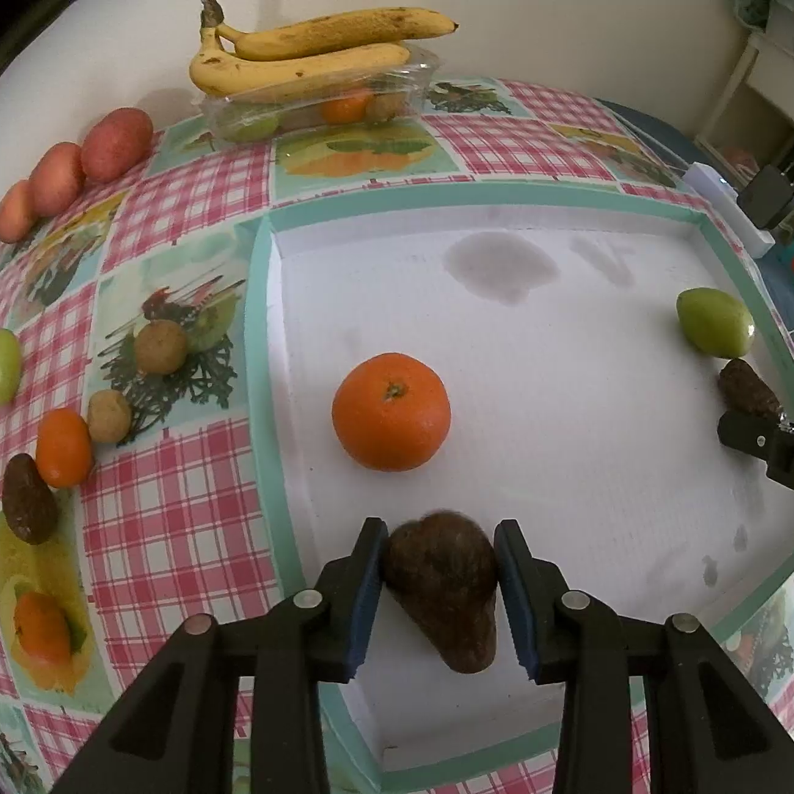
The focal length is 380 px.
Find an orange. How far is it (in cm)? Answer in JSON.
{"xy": [391, 411], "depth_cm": 10.8}
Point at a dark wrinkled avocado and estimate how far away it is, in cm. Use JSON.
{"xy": [443, 586], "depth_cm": 9.2}
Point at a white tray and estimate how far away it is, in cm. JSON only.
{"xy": [553, 341], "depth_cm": 16.1}
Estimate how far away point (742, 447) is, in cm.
14.5
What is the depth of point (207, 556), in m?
0.12
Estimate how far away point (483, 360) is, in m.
0.15
